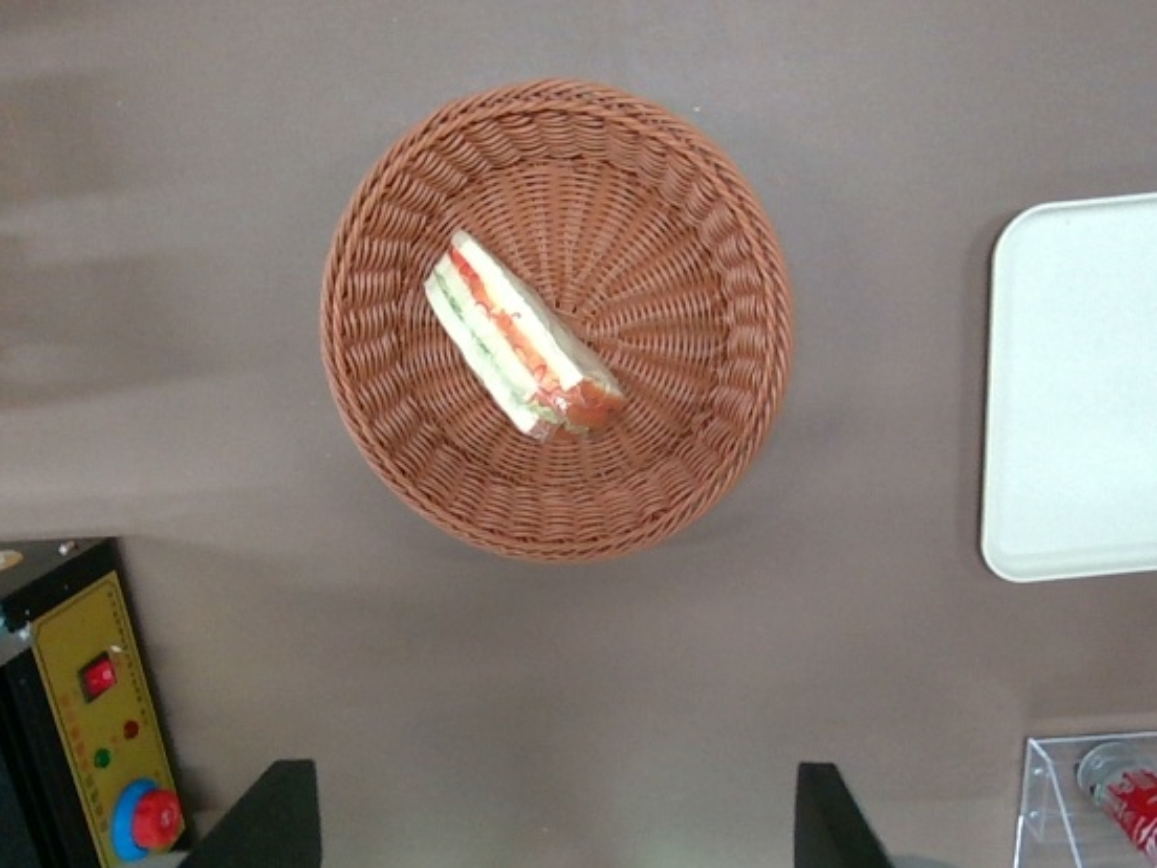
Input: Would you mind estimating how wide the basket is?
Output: roughly 28.9 centimetres
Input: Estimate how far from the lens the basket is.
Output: roughly 56.4 centimetres
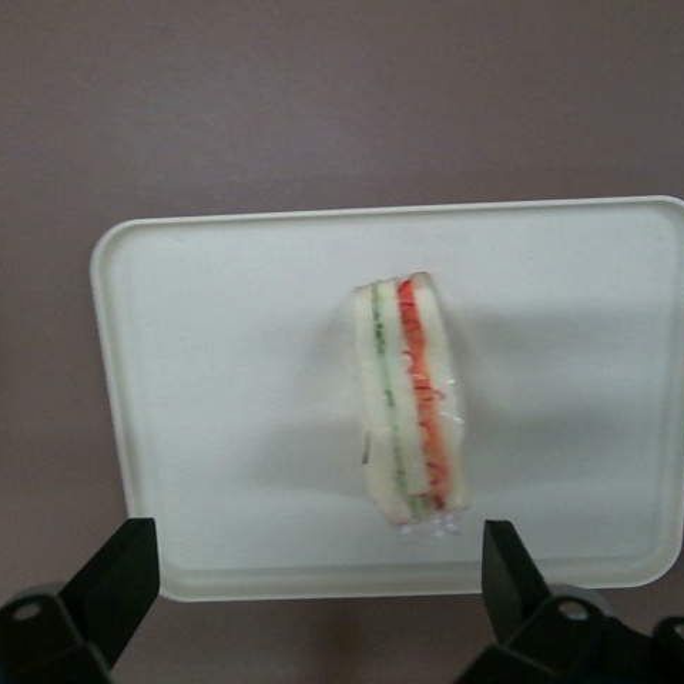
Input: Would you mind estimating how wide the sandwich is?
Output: roughly 5.5 centimetres
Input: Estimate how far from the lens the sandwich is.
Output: roughly 30.3 centimetres
